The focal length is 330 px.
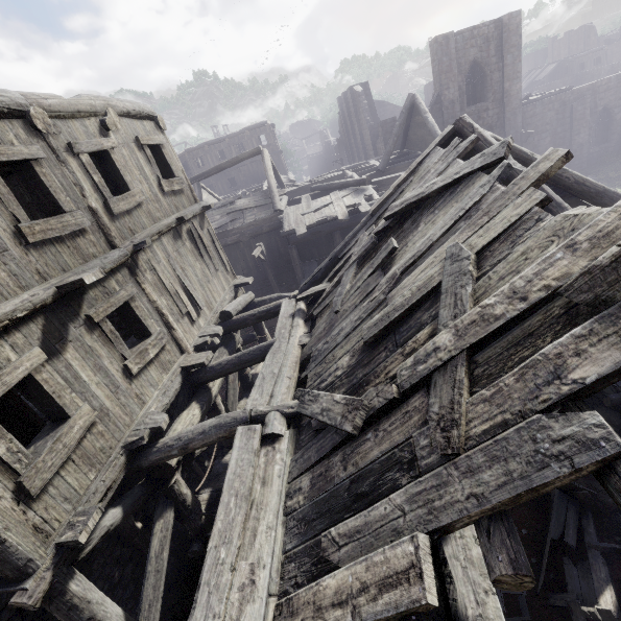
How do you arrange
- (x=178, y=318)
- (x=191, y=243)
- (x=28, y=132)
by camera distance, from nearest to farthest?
(x=28, y=132) → (x=178, y=318) → (x=191, y=243)

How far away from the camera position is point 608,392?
9250 mm

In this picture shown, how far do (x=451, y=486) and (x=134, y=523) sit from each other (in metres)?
8.62

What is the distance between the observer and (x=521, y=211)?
3.39 metres

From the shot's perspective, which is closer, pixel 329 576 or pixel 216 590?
pixel 329 576

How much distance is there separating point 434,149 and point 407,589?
24.5 feet

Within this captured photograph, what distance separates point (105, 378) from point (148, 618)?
12.9ft

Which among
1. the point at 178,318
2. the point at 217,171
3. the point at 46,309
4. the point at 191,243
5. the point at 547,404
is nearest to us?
the point at 547,404

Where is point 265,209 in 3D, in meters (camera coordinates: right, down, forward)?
(-2.43, -5.53, 18.41)

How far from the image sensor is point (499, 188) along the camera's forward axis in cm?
403

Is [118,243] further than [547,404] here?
Yes

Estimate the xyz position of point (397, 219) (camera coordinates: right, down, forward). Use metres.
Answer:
(1.69, -1.75, 6.45)

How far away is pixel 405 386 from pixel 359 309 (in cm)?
237

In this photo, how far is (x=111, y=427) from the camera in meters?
5.73

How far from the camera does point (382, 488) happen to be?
2856mm

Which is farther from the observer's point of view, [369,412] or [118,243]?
[118,243]

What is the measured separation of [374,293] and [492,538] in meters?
3.70

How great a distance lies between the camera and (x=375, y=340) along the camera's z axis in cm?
437

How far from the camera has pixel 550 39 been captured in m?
76.1

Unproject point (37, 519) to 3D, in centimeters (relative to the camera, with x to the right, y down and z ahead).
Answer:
(-351, 269, 435)

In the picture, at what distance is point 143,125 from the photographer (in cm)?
917

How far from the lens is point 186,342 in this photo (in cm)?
822

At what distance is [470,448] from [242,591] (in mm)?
2751
